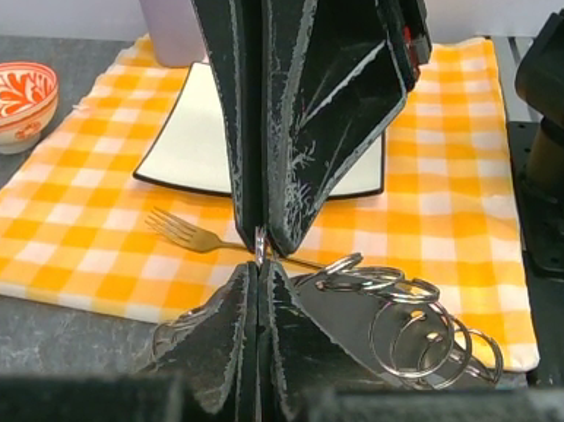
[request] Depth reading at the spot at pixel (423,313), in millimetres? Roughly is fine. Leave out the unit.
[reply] 391
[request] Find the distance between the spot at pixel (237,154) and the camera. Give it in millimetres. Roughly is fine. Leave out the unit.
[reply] 174
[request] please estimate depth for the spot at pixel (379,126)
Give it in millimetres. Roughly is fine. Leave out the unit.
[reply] 200
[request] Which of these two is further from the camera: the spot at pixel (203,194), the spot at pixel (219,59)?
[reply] spot at pixel (203,194)
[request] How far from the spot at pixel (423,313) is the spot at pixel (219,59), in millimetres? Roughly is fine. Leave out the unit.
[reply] 269
